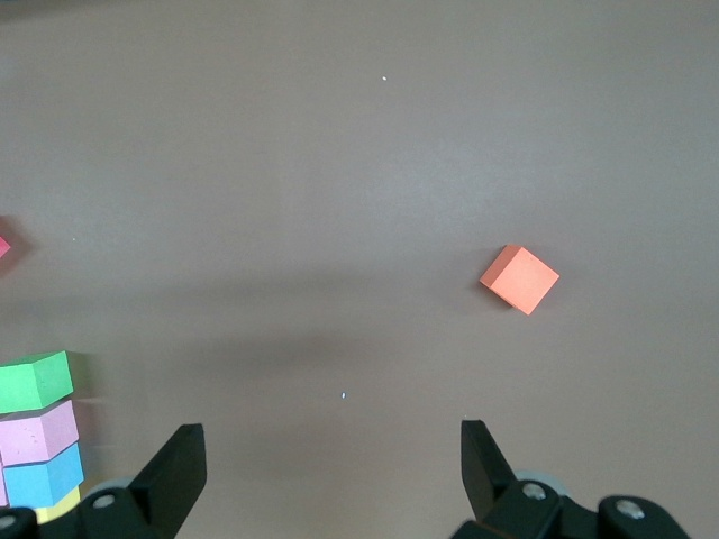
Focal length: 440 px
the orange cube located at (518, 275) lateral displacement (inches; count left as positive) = -8.0
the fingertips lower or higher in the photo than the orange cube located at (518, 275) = lower
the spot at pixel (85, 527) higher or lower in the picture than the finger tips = lower
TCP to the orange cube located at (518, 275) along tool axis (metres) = 0.366
